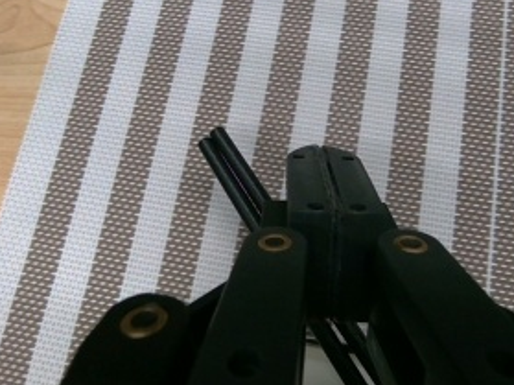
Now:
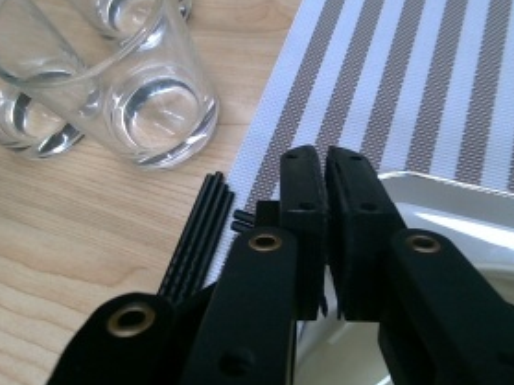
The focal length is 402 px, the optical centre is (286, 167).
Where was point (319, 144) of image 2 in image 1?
[103, 249]
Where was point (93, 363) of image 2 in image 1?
on the gripper
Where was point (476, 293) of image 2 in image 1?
on the gripper
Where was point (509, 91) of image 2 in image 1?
[376, 138]
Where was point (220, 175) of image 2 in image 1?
out of view
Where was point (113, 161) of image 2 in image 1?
out of view
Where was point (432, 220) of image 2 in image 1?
hidden
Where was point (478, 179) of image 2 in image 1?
hidden
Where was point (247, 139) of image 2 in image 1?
out of view
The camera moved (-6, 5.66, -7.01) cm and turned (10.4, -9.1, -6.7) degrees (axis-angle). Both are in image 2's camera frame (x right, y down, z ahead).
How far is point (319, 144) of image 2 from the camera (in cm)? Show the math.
In image 1: (103, 249)
Lens distortion: small
With the camera's turn undone = (103, 249) rotated by (-10.4, 9.1, 6.7) degrees = (156, 303)
Parallax in x = 156 - 319 = -163 px
Pixels from centre = 156 - 286 = -130 px
Depth = (focal length · move right - pixels from centre · move ahead) / parallax = (402 · (-6) - (-130) · (-7.01)) / (-163) = (-2412 - 911.3) / (-163) = -3323.3 / (-163) = 20.4 cm
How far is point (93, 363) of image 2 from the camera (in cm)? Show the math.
In image 1: it moves with the camera, so can't triangulate
Depth ≈ 5.0 cm
